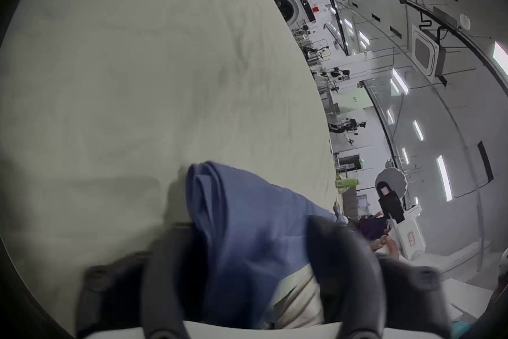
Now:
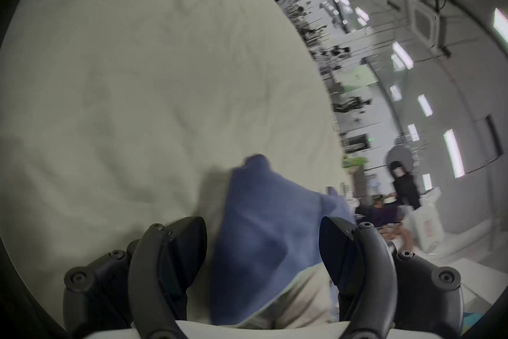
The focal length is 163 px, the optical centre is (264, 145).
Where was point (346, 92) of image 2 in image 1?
[342, 113]
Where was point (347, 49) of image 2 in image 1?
[346, 72]
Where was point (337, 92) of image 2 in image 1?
[333, 112]
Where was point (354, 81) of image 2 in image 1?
[351, 103]
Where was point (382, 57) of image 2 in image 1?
[380, 81]
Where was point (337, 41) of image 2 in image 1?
[337, 63]
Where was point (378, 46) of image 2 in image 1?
[376, 71]
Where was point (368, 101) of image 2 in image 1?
[363, 123]
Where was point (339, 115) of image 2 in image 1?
[334, 135]
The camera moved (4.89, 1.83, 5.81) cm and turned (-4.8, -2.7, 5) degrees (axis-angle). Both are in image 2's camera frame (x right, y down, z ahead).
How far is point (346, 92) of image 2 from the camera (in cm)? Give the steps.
Match in image 1: (342, 113)
Lens distortion: too large to triangulate
Depth by eye ≈ 477.8 cm
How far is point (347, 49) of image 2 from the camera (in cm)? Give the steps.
Match in image 1: (346, 72)
Lens distortion: too large to triangulate
Depth by eye ≈ 402.4 cm
